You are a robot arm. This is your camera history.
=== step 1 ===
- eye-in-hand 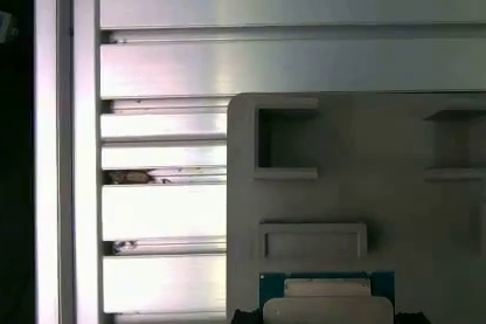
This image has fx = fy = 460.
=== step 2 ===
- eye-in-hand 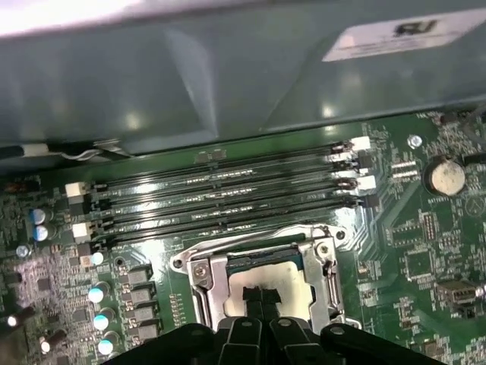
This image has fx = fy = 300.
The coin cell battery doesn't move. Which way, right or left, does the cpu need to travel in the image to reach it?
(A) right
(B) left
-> (A) right
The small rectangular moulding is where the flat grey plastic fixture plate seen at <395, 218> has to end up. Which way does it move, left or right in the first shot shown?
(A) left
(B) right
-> (A) left
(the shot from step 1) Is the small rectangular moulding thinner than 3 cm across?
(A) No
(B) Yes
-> (B) Yes
